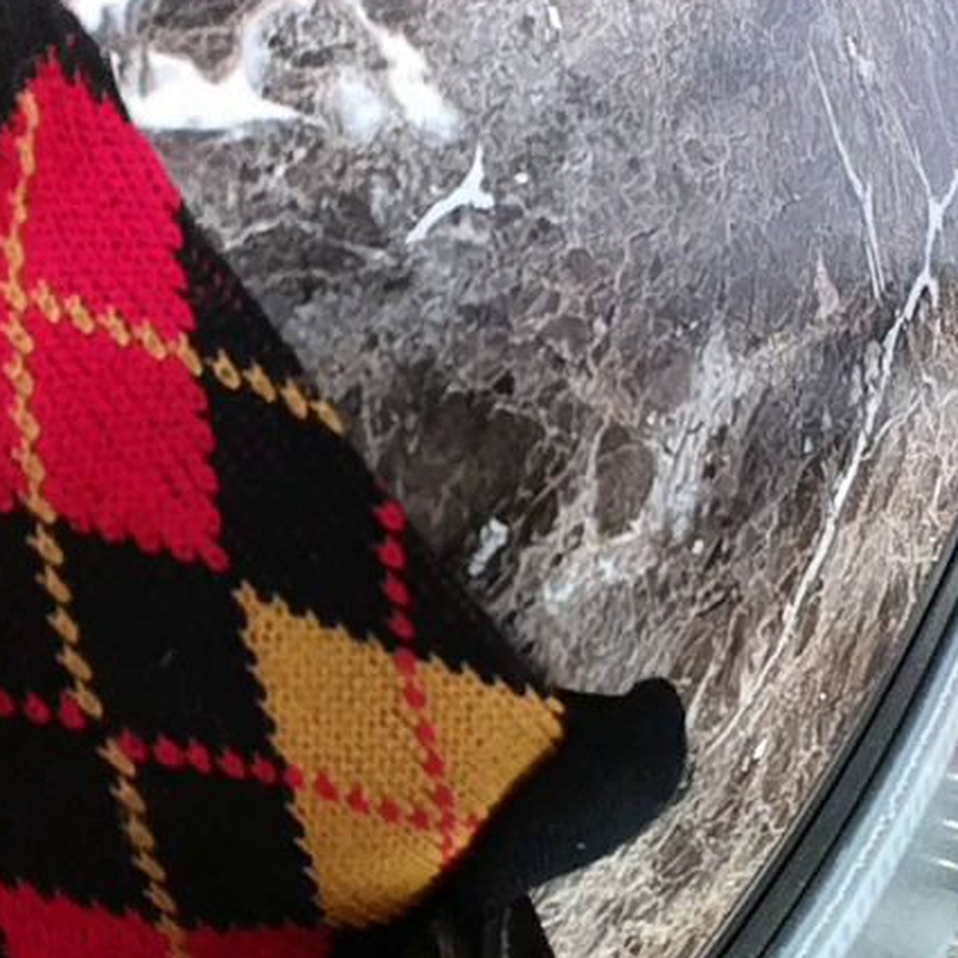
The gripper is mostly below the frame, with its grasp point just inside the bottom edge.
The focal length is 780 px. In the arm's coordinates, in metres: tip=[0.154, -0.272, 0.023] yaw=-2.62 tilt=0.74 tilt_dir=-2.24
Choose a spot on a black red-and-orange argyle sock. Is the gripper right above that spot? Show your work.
Black red-and-orange argyle sock: pixel (140, 715)
Spot straight below the gripper: (404, 868)
Offset right in the image ≈ -0.036 m
Offset up in the image ≈ 0.038 m
Image right, in the arm's axes = (cos(yaw), sin(yaw)) = (cos(-2.62), sin(-2.62)) = (-0.867, -0.498)
Image up, in the arm's axes = (-sin(yaw), cos(yaw)) = (0.498, -0.867)
Move = offset right × image right + offset up × image up = -0.036 × (-0.867, -0.498) + 0.038 × (0.498, -0.867) = (0.050, -0.015) m
New position = tip + move = (0.154, -0.272) + (0.050, -0.015) = (0.204, -0.287) m
Distance to move = √(0.050² + (-0.015)²) = 0.052 m
Lined up (within 0.02 m)? 0.052 ≥ 0.02, so no
